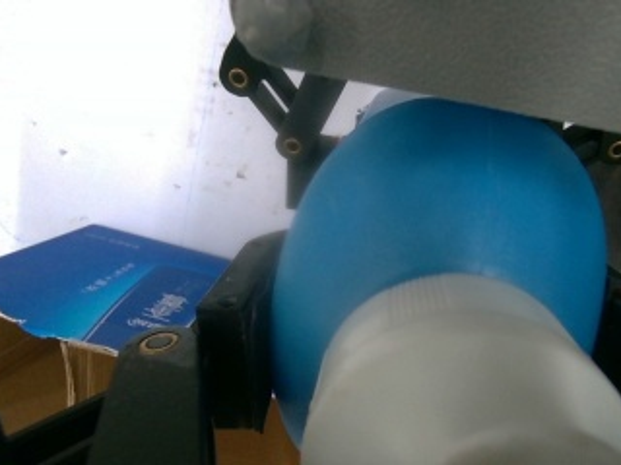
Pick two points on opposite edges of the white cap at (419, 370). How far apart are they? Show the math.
Physical size: about 3.4 cm
Opposite edges: (323, 370), (596, 370)
Size in the image = 596 - 323 = 273 px
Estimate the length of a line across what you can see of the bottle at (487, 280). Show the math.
Physical size: about 6.1 cm
Opposite edges: (276, 280), (604, 280)
Size in the image = 604 - 276 = 328 px
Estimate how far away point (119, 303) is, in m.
0.27
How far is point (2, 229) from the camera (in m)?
0.39
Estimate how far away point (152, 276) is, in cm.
31.8
